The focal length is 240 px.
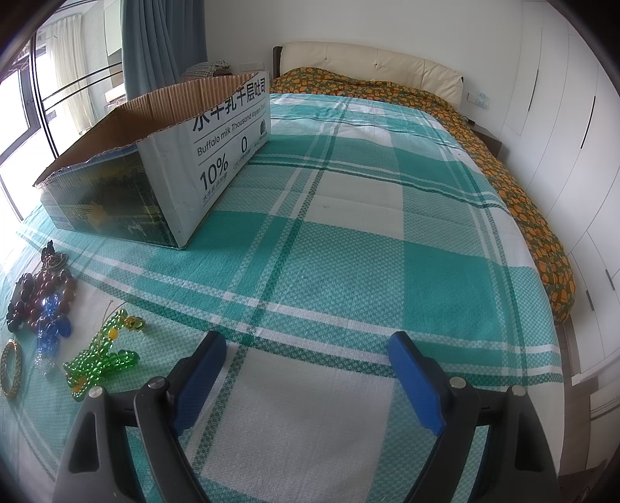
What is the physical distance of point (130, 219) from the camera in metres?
0.141

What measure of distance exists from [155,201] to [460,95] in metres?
2.458

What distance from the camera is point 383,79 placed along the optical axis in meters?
1.471

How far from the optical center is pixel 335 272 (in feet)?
0.477

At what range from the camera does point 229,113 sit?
147 millimetres

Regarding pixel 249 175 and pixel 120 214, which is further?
pixel 249 175

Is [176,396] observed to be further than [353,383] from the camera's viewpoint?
No

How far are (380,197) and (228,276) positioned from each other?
0.464 feet

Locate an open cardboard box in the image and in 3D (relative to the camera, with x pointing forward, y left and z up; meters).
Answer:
(217, 147), at (0.152, 0.065, 0.089)

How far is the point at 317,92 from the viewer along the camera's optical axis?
145.7 centimetres

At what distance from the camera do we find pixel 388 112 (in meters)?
0.399

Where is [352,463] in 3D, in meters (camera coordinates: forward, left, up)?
(0.079, -0.021, -0.088)

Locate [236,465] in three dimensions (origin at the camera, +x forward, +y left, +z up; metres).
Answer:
(0.078, 0.032, -0.091)

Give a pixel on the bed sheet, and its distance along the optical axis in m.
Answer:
(349, 252), 0.155 m

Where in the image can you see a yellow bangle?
[10,373]

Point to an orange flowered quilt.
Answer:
(504, 182)

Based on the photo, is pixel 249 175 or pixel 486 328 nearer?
pixel 486 328

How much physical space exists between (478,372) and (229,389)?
0.136 m

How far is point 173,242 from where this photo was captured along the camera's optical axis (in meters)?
0.151

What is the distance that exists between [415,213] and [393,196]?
1.03 inches

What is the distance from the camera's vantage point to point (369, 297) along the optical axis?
5.28 inches
